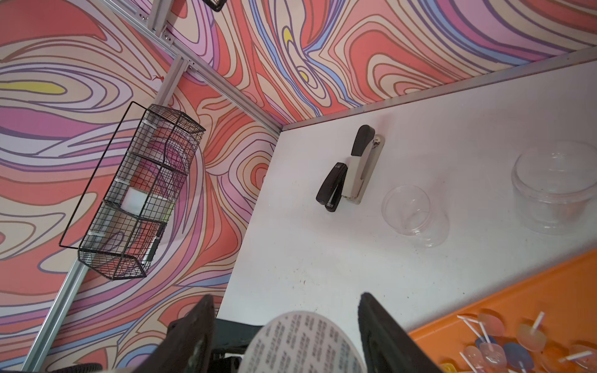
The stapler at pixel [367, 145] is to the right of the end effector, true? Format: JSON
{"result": true}
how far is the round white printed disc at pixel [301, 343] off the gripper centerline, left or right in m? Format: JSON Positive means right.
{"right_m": 0.005}
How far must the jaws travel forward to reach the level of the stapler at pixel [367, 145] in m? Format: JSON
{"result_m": 0.364}
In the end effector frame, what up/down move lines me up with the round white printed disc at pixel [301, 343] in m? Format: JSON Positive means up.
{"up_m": -0.002}
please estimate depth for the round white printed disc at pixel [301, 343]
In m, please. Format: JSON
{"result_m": 0.083}
